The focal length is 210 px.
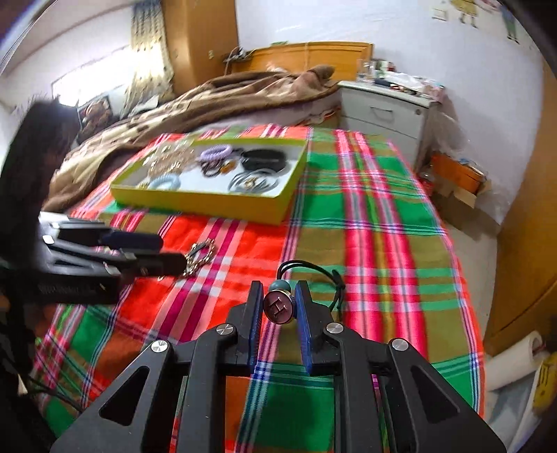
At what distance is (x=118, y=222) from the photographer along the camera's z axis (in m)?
0.23

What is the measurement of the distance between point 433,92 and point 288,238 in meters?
1.09

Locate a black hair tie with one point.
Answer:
[279,308]

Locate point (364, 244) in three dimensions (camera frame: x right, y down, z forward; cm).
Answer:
(7.9, 1.0, 18.3)

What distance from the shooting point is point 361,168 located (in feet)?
0.91

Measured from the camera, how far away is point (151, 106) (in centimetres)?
177.3

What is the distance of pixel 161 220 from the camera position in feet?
0.73

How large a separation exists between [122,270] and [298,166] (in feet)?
0.68

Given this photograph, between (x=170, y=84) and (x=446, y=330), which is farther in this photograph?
(x=170, y=84)

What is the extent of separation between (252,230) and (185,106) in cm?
115.2

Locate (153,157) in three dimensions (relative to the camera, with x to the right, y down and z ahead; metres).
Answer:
(-0.208, -0.129, 0.302)

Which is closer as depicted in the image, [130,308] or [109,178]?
[130,308]

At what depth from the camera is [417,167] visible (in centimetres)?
76.7

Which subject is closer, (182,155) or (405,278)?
(405,278)

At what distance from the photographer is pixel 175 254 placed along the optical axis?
0.14 meters

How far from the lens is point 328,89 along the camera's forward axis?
76.9 cm

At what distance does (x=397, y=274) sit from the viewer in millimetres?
157

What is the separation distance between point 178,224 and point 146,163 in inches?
6.39
